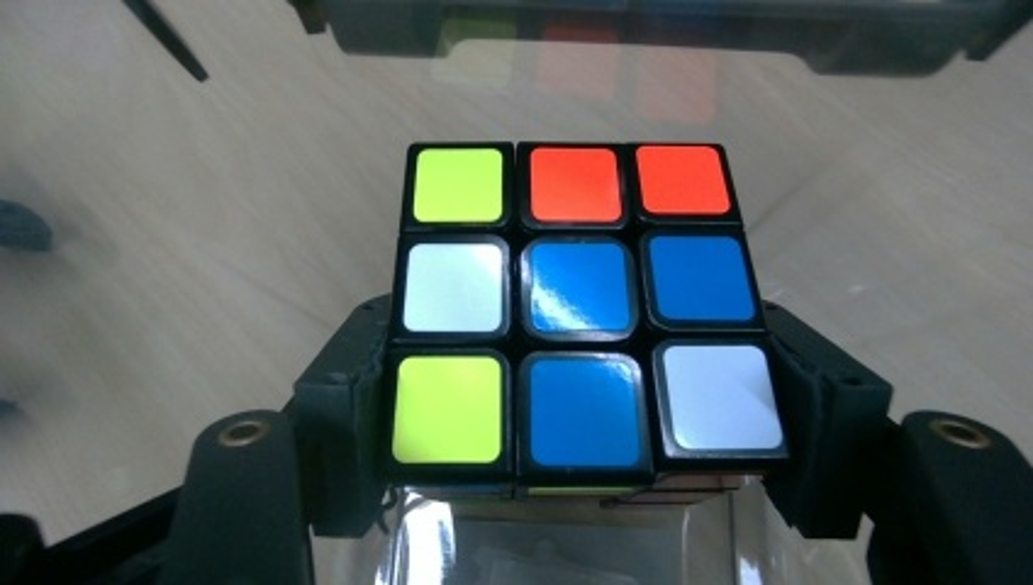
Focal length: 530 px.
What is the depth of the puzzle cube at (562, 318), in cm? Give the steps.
True size ~ 5.6 cm
Endpoints: (393, 318), (761, 318)
Apparent size = 761 - 393 = 368 px
Depth = focal length * true size / apparent size = 530 * 5.6 / 368 = 8.1 cm
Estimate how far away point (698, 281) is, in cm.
8.3
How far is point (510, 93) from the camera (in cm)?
20.0
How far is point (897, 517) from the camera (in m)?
0.06
